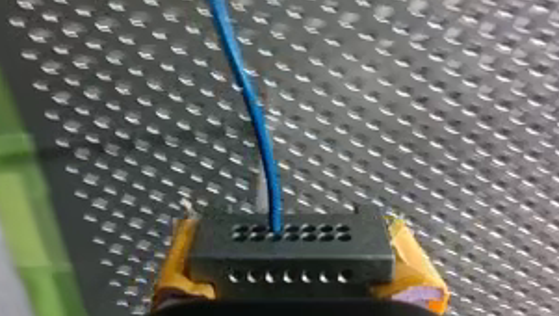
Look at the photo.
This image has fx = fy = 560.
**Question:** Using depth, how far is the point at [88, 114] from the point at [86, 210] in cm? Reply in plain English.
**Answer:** roughly 7.5 centimeters

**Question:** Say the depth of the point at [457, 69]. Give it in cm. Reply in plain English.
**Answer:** Somewhere near 34.4 centimeters.

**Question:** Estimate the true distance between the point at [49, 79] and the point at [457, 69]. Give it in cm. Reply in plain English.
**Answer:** Around 25.1 centimeters.

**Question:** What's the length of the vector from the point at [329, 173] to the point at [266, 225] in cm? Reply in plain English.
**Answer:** Close to 24.9 centimeters.

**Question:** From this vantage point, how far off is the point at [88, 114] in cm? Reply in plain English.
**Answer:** 35.6 centimeters from the camera.

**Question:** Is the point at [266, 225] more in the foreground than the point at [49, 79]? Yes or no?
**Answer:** yes

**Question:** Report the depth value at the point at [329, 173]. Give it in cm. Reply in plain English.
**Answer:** That's 37.7 centimeters.

